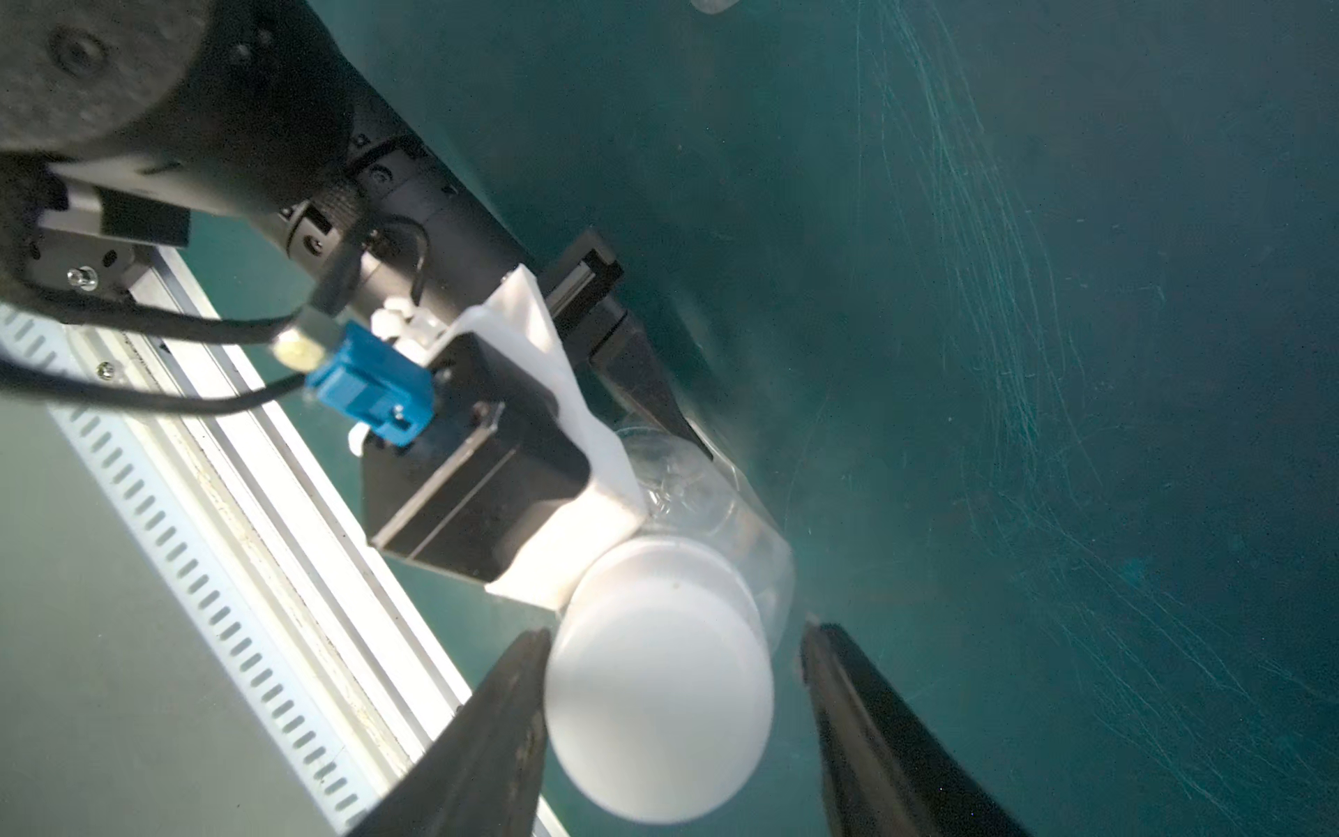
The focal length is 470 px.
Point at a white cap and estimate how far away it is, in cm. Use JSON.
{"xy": [657, 690], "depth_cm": 8.0}
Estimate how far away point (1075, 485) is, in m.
0.232
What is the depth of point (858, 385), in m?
0.238
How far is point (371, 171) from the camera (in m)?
0.146
